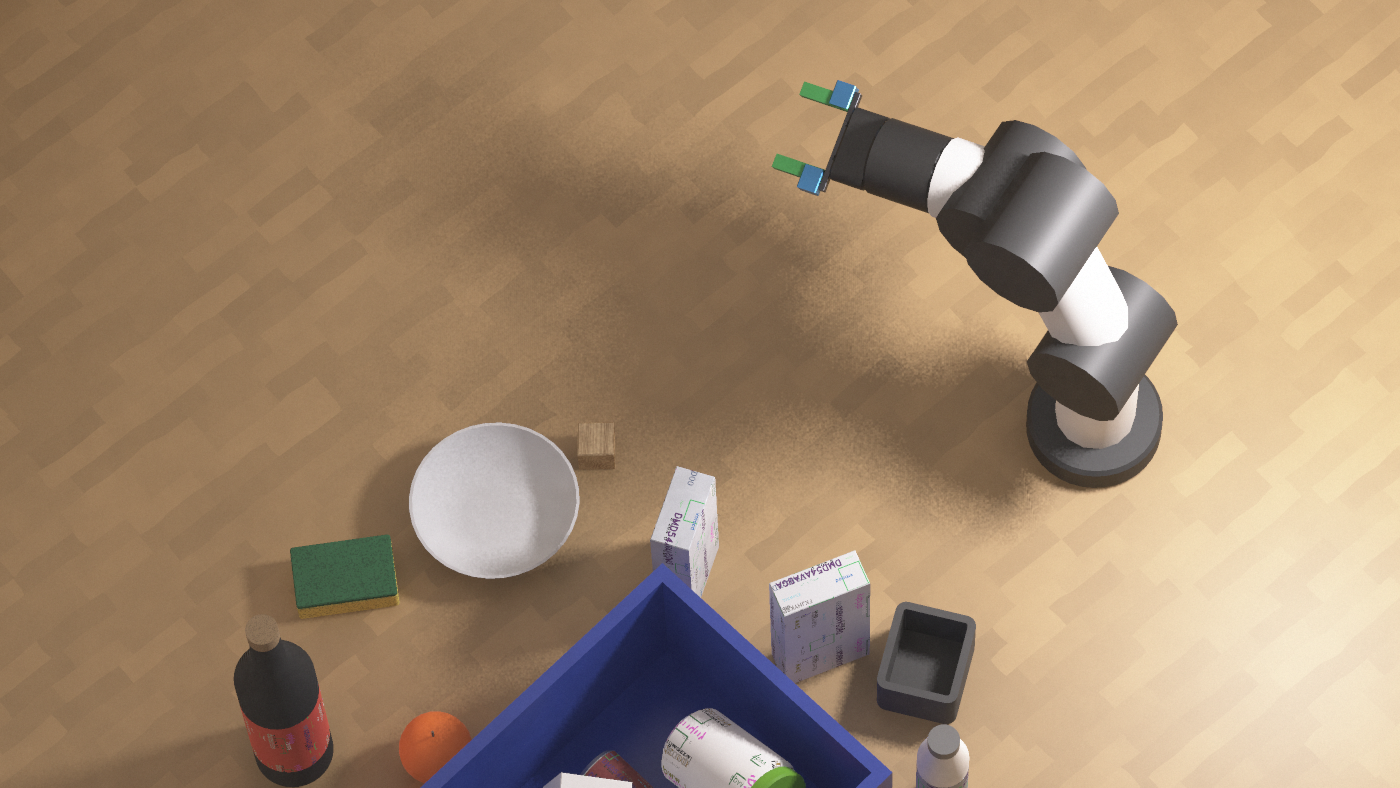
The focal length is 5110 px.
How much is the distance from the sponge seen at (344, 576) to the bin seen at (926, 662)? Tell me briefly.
~2 feet
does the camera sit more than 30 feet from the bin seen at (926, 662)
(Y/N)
N
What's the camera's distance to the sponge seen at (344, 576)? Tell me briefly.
Roughly 16 feet.
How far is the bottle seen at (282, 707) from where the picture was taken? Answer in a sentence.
That's 15 feet.
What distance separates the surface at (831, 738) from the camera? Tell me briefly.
Estimated at 15 feet.
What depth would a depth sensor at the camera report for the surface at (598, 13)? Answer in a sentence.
It's roughly 17 feet from the lens.
